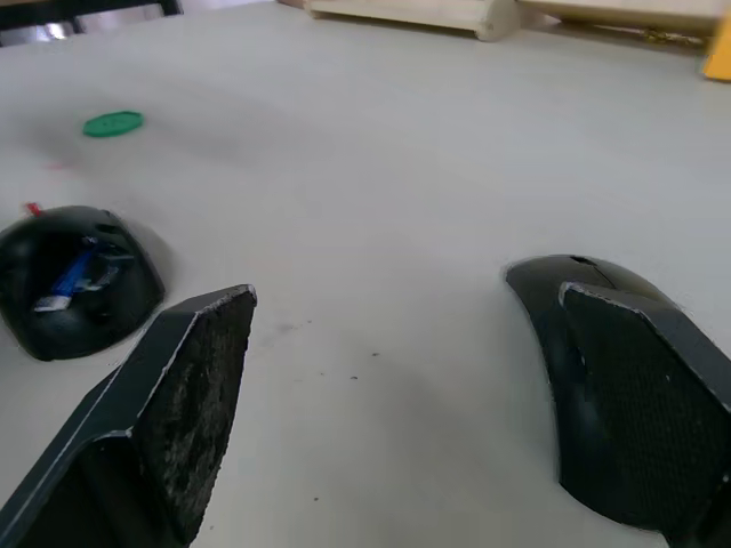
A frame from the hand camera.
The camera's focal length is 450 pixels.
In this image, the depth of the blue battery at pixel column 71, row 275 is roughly 18.0 centimeters.
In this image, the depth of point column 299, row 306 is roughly 19.2 centimeters.
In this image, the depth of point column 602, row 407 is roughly 8.3 centimeters.
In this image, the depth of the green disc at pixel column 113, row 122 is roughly 37.2 centimeters.
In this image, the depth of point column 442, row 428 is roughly 14.3 centimeters.
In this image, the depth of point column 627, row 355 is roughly 7.5 centimeters.
